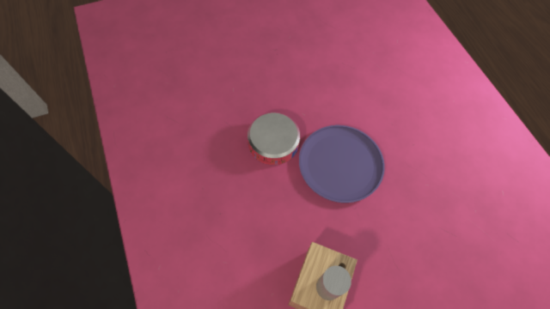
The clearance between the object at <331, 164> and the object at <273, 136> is 0.5 centimeters.
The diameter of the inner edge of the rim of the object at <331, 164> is 13.4 centimeters.
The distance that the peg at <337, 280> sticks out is 6.2 centimeters.
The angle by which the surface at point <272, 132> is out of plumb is 90°.
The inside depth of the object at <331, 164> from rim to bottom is 0.8 centimeters.
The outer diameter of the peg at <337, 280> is 3.2 centimeters.
